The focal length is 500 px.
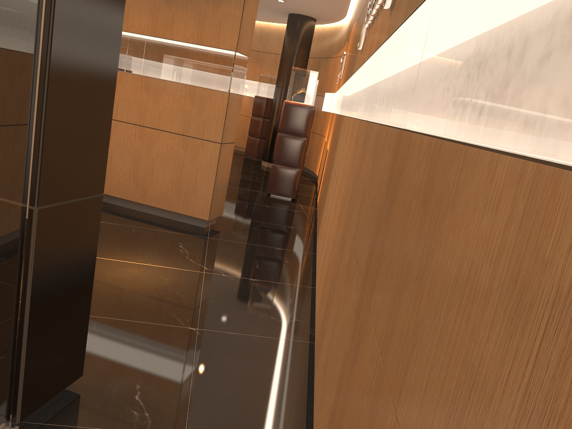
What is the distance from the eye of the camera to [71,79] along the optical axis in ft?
5.79

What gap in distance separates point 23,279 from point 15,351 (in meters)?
0.29

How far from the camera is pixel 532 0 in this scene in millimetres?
690

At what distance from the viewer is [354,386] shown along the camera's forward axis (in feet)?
4.64

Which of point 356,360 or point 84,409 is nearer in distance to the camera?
point 356,360

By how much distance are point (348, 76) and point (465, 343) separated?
5298 millimetres

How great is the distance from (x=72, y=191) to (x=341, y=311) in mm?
1174

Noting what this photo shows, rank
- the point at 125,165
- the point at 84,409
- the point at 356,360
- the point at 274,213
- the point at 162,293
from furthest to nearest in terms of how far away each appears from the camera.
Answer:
the point at 274,213
the point at 125,165
the point at 162,293
the point at 84,409
the point at 356,360

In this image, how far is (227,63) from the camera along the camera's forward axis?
4935 mm

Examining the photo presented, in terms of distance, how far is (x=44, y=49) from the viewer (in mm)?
1634

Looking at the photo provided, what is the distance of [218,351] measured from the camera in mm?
2882

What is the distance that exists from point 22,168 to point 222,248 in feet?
10.3

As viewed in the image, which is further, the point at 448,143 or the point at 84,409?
the point at 84,409

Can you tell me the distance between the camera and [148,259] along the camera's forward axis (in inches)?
162

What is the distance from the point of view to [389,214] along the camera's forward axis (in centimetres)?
142

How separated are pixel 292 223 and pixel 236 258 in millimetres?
1857

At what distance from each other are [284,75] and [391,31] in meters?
8.72

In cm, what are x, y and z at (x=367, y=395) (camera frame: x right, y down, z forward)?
(20, 44, 121)

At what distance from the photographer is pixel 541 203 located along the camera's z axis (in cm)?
54

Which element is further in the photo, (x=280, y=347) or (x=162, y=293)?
(x=162, y=293)

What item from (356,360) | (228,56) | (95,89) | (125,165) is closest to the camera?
(356,360)

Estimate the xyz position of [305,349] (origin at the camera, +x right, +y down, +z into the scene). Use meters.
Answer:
(0.12, 0.85, 3.11)

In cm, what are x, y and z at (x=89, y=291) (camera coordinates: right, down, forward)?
(-87, 34, 220)
